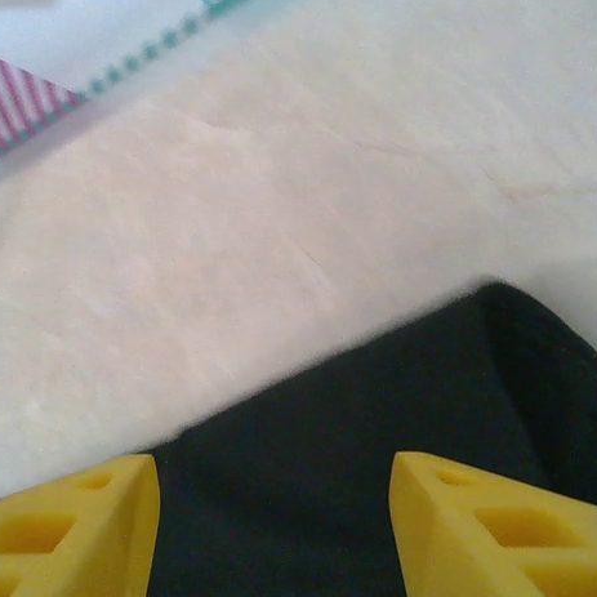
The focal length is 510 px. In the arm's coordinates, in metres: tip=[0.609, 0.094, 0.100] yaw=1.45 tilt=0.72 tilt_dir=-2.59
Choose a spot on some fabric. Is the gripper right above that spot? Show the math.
Fabric: pixel (275, 486)
Spot straight below the gripper: (388, 416)
Gap right in the image: about -0.039 m
Gap up in the image: about -0.026 m
Image right, in the arm's axes = (cos(yaw), sin(yaw)) = (cos(1.45), sin(1.45)) = (0.121, 0.993)
Image up, in the arm's axes = (-sin(yaw), cos(yaw)) = (-0.993, 0.121)
Move = gap right * image right + gap up * image up = -0.039 * (0.121, 0.993) + (-0.026) * (-0.993, 0.121) = (0.021, -0.042) m
New position = tip + move = (0.609, 0.094) + (0.021, -0.042) = (0.630, 0.052) m
Length of the move = sqrt(0.021^2 + (-0.042)^2) = 0.047 m
Lined up (within 0.02 m)? 0.047 >= 0.02, so no
